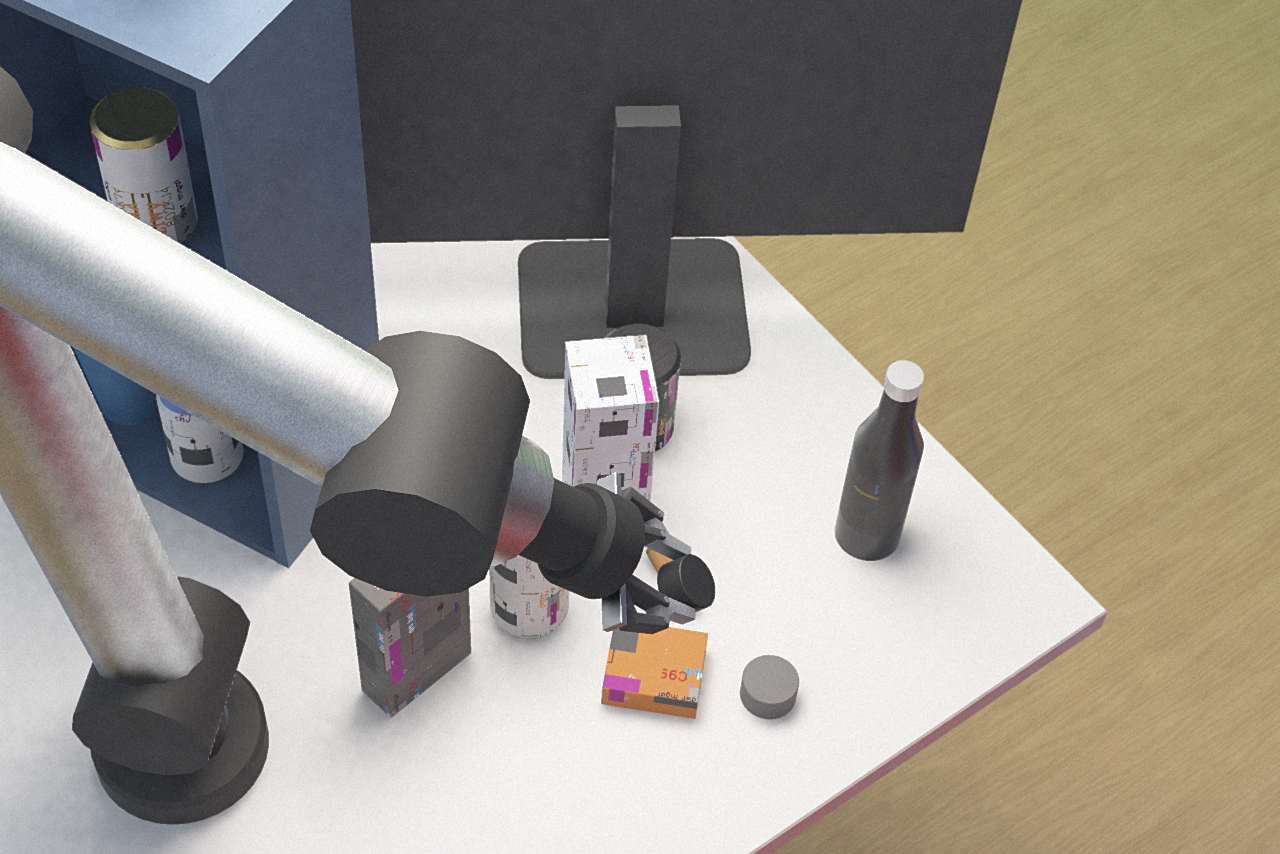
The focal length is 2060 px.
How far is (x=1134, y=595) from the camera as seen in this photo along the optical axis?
2.935 m

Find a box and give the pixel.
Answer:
[609,412]

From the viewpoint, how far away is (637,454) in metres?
1.748

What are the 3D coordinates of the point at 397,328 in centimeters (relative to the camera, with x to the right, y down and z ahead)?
(-23.3, -9.5, 198.3)

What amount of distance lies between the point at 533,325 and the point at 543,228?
0.116 m

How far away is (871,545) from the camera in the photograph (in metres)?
1.827

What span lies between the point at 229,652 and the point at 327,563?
22.8cm

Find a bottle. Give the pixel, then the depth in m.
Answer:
(882, 469), 1.737 m

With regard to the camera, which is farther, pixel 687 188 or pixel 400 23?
pixel 687 188

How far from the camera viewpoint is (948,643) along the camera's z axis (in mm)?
1799

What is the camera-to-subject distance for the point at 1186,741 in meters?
2.797

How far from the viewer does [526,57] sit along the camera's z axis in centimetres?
173.1

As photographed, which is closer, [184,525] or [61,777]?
[61,777]

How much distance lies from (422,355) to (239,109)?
0.293 m

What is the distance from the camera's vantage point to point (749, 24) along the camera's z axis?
1.718 metres

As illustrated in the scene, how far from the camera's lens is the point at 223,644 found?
1.595 meters

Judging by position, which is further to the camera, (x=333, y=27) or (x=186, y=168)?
(x=186, y=168)

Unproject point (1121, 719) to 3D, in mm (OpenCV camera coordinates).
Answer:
(657, 399, 2813)

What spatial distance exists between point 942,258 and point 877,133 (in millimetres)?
1499
